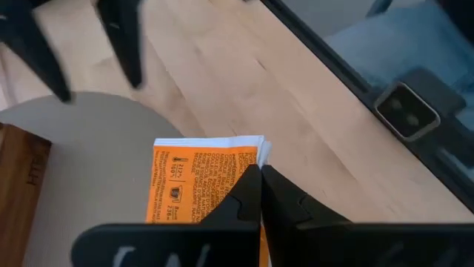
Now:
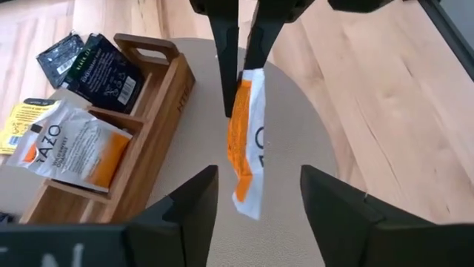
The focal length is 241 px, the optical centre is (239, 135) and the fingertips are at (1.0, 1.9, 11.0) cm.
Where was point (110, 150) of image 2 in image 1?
out of view
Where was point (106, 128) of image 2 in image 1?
out of view
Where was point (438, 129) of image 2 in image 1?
[299, 114]
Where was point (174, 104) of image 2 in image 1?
[18, 180]
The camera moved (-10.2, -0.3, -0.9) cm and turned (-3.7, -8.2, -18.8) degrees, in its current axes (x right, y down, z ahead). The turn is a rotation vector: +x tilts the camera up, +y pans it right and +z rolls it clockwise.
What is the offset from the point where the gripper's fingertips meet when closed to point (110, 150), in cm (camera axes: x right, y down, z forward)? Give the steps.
In image 1: out of view, so can't triangulate
Depth by eye ≈ 24.2 cm
Right of the camera = (x − centre x) × depth ÷ focal length = (110 − 239) × 24.2 ÷ 241 = -13.0 cm
Down from the camera = (y − centre y) × depth ÷ focal length = (150 − 135) × 24.2 ÷ 241 = 1.5 cm
Offset = (right, down, depth) − fingertips = (-13.0, 1.5, 24.2) − (1.0, 1.9, 11.0) = (-14.0, -0.4, 13.2) cm
Between the fingers? no
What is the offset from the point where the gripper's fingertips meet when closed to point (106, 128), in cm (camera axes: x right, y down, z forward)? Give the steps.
In image 1: out of view, so can't triangulate
Depth by eye ≈ 23.5 cm
Right of the camera = (x − centre x) × depth ÷ focal length = (106 − 239) × 23.5 ÷ 241 = -13.0 cm
Down from the camera = (y − centre y) × depth ÷ focal length = (128 − 135) × 23.5 ÷ 241 = -0.7 cm
Offset = (right, down, depth) − fingertips = (-13.0, -0.7, 23.5) − (1.0, 1.9, 11.0) = (-14.0, -2.6, 12.5) cm
Between the fingers? no
